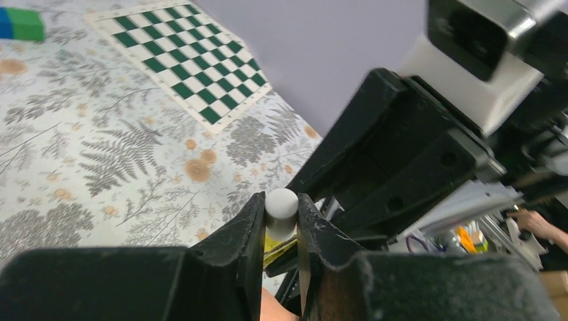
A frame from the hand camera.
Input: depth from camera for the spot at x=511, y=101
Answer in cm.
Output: Depth: 13.6 centimetres.
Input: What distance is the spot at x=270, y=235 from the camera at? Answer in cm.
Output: Depth: 13.6 centimetres.
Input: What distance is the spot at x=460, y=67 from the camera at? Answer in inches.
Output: I'd say 5.5 inches.
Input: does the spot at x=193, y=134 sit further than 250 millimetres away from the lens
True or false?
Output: true
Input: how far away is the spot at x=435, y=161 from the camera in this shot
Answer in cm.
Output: Approximately 13.4 centimetres.
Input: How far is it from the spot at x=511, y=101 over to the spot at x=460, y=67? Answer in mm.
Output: It's about 29 millimetres.
